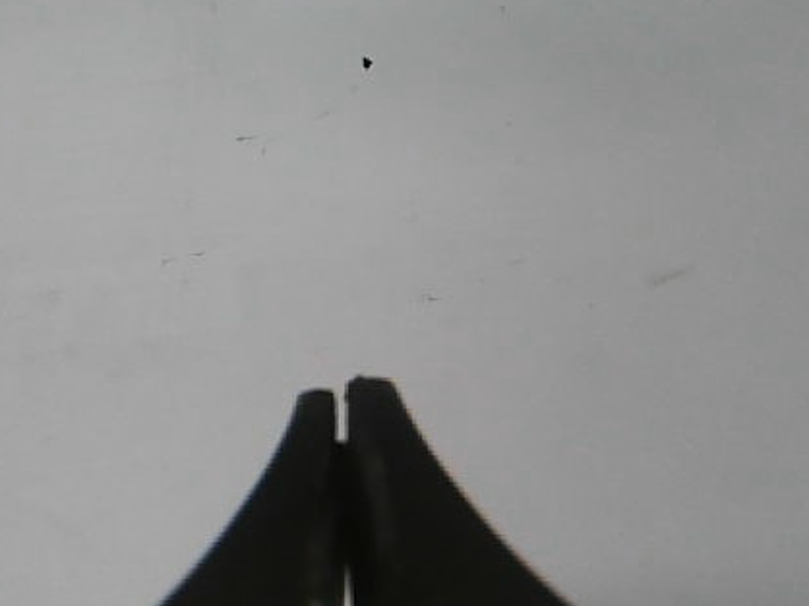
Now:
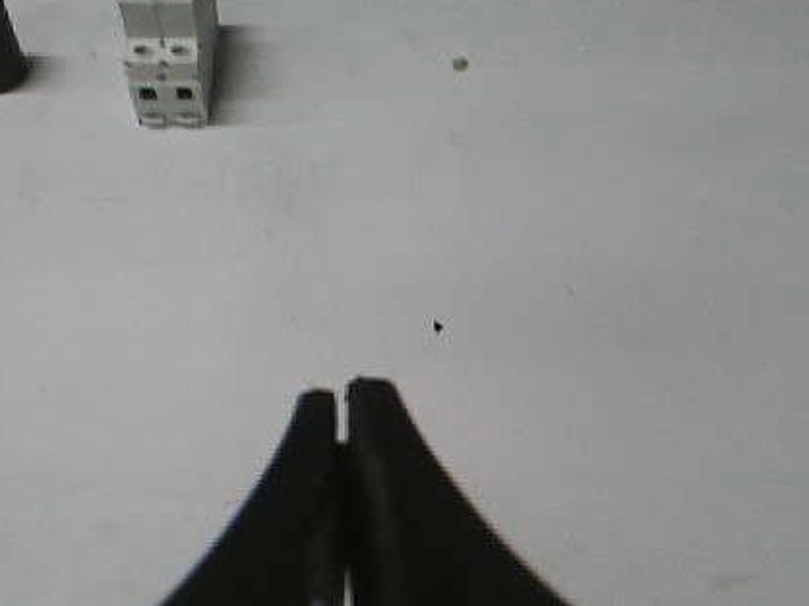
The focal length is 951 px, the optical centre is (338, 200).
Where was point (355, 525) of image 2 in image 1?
on the gripper
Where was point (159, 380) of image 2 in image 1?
[79, 148]
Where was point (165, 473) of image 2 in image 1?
[98, 240]
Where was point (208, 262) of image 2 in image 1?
[114, 18]
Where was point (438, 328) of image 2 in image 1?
[367, 64]
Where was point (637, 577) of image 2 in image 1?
[573, 287]
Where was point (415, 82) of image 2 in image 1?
out of view
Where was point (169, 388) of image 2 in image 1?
[91, 155]
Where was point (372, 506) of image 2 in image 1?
on the gripper
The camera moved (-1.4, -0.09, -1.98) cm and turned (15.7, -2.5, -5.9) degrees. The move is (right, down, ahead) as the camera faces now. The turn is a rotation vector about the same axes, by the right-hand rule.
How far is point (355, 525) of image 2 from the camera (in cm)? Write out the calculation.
Same point in image 1: it moves with the camera, so can't triangulate
Depth ≈ 9.2 cm
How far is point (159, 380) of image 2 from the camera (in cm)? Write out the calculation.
Same point in image 1: (79, 148)
Lens distortion: small
Without the rotation = (79, 148) rotated by (-15.7, 2.5, 5.9) degrees = (112, 386)
Shift in x = 112 - 159 = -47 px
Pixels from centre = 112 - 338 = -226 px
Depth = (focal length × move right - pixels from centre × move ahead) / shift = (951 × (-1.4) - (-226) × (-1.98)) / (-47) = (-1331.4 - 447.48) / (-47) = -1778.88 / (-47) = 37.8 cm
